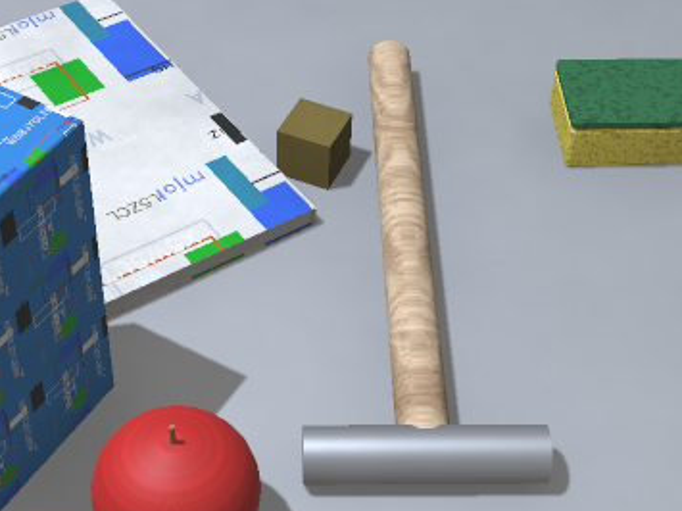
Question: Let me know the depth of the surface at (492, 27).
Answer: 35.7 in

Question: What's the depth of the surface at (477, 429) in this frame?
Answer: 25.6 in

Question: Identify whichever of the hammer at (415, 337) and the sponge at (636, 112) lies farther from the camera.
Answer: the sponge

